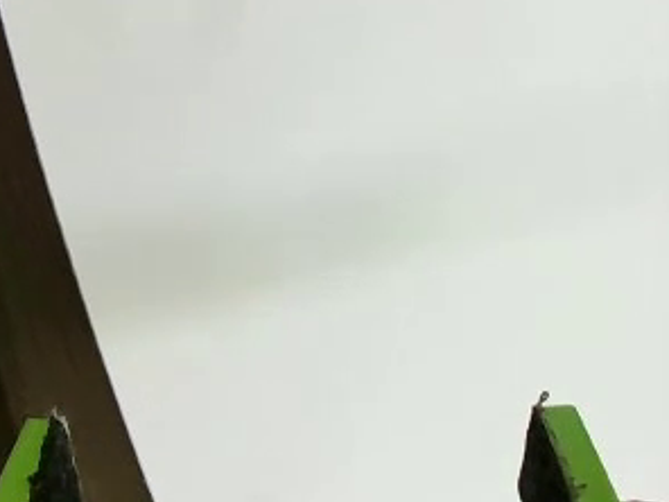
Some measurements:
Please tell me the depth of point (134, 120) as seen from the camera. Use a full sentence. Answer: Relative to the camera, point (134, 120) sits at a depth of 20.8 cm.
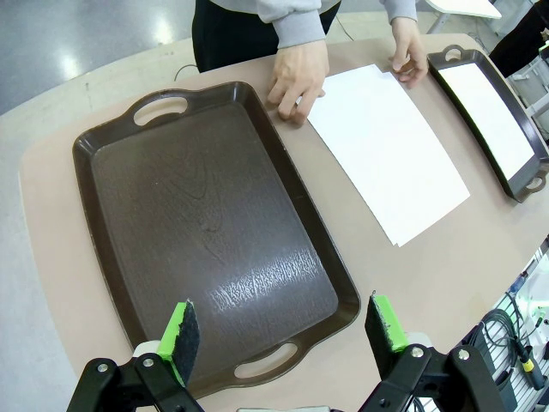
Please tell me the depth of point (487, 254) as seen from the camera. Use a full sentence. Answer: Relative to the camera, point (487, 254) sits at a depth of 48.2 cm.
